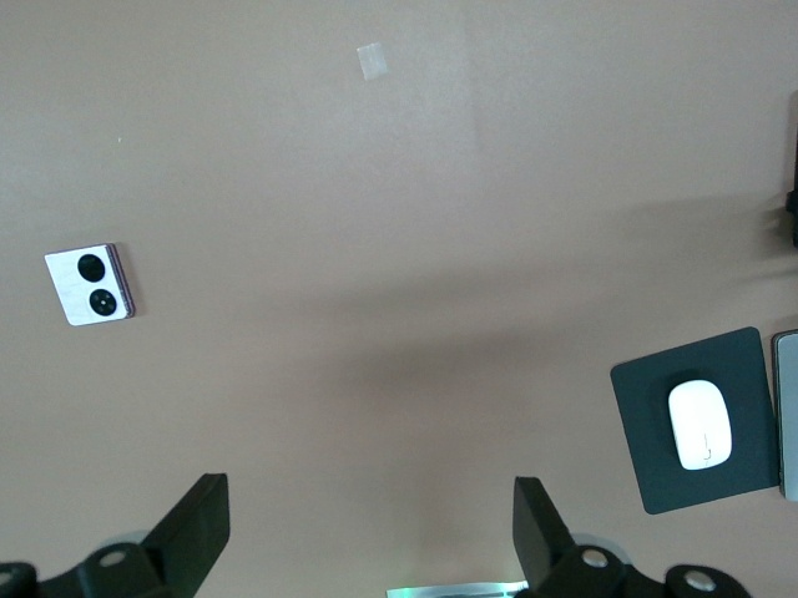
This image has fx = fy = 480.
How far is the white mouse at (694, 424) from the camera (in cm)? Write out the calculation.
True span ≈ 5.7 cm
Edge pixels: (674, 429), (728, 418)
Span in pixels = √((728 − 674)² + (429 − 418)²) = 55 px
Depth = focal length × true span ÷ span in pixels = 480 × 5.7 ÷ 55 = 49.7 cm
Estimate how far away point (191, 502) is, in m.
0.130
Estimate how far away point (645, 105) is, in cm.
46.5
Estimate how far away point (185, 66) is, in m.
0.481
